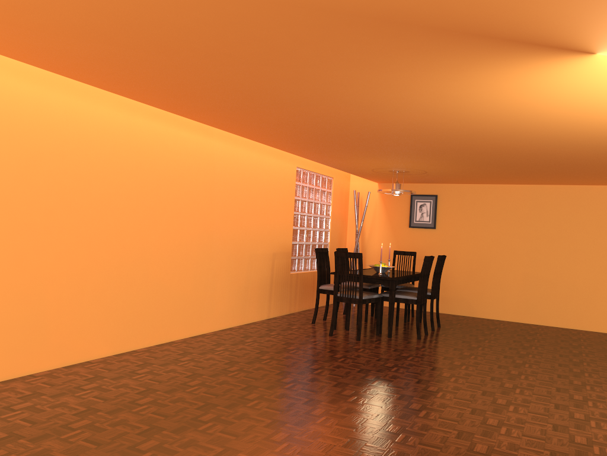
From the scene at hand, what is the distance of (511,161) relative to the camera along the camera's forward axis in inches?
190

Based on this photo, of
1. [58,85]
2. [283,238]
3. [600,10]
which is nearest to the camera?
[600,10]

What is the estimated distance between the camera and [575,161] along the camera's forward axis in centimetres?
457

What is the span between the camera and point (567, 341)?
214 inches

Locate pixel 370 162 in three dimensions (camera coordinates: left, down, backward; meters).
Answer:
(-0.70, -0.67, -5.43)

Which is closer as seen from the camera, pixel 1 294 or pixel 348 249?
pixel 1 294

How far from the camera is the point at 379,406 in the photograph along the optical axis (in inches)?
117

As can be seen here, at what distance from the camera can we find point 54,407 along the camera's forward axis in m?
2.66

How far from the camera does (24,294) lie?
10.3 feet

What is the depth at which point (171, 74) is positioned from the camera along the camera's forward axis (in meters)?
2.66

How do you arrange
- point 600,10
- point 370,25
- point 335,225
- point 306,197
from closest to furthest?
point 600,10, point 370,25, point 306,197, point 335,225

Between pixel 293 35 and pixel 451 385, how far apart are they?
2535 millimetres

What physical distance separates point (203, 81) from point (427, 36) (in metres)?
1.26

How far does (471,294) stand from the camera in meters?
6.80

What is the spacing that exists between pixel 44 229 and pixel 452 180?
16.0 ft

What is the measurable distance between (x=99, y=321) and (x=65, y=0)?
2385 mm

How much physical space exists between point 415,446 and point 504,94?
177 cm

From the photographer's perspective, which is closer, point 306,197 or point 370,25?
point 370,25

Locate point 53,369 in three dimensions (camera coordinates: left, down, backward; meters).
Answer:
(1.58, 0.89, -3.32)

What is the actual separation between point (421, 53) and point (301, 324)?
378 centimetres

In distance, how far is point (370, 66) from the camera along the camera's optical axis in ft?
7.72

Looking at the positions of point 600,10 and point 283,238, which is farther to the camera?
point 283,238

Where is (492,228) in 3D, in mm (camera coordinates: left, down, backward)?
(-2416, 4, -6707)
